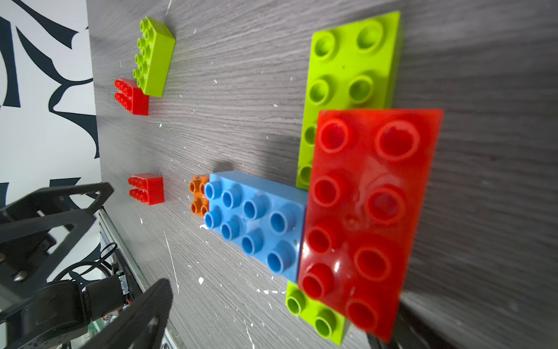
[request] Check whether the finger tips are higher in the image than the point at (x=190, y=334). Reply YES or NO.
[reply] YES.
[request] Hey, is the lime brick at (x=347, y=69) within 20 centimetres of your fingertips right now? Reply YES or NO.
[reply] YES.
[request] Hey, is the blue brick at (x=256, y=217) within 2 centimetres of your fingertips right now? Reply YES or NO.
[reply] NO.
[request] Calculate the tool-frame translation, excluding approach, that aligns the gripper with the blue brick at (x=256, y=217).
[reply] 0.6 centimetres to the left and 3.3 centimetres up.
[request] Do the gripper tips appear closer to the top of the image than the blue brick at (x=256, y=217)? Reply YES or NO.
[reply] NO.
